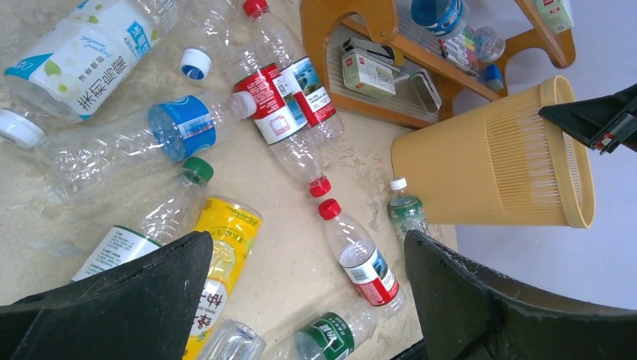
### how wide would u say the white-labelled bottle at (354, 250) is
In cm, please.
6.2

### Need the closer of the yellow bottle at (230, 220) and the white-labelled bottle at (354, 250) to the camera.
yellow bottle

